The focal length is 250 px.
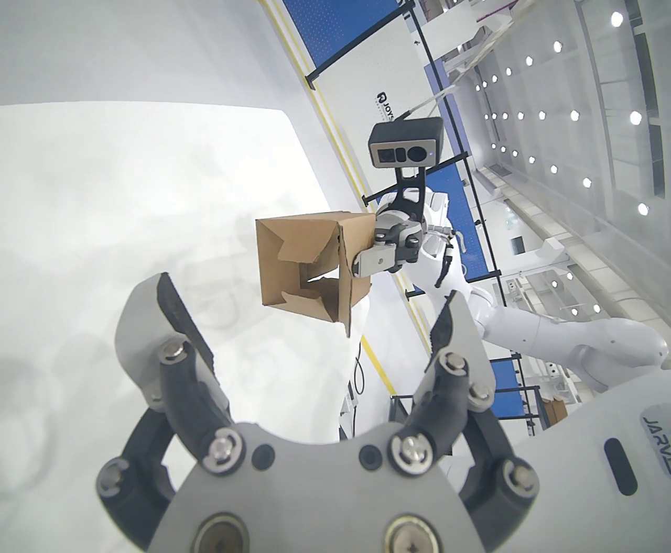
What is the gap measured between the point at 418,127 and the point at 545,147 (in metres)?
6.655

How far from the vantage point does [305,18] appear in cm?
236.1

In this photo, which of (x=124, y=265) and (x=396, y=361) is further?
(x=396, y=361)

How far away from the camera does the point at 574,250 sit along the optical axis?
4.385m

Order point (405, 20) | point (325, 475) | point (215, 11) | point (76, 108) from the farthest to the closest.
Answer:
1. point (405, 20)
2. point (215, 11)
3. point (76, 108)
4. point (325, 475)

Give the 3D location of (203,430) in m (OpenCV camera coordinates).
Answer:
(-0.029, 0.037, 0.061)

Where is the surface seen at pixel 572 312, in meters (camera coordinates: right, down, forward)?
(4.586, 0.580, 4.294)

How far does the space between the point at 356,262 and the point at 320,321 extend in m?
0.338

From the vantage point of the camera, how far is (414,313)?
3.480 meters

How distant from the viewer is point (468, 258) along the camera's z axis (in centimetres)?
298.7

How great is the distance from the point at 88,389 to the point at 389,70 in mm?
3160

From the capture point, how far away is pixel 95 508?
0.167 metres

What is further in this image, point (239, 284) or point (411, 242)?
point (239, 284)

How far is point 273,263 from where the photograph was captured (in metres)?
0.221

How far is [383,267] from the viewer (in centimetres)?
22.5

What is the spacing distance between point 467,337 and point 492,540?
6.2 centimetres

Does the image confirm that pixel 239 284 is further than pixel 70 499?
Yes

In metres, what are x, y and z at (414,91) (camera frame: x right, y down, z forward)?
(0.919, -1.848, 2.353)

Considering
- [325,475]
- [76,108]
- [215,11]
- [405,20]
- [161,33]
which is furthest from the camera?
[405,20]

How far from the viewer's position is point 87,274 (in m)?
0.209

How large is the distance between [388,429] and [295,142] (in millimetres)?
683

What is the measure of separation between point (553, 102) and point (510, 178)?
1675 millimetres

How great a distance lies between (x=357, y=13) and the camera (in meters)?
2.198
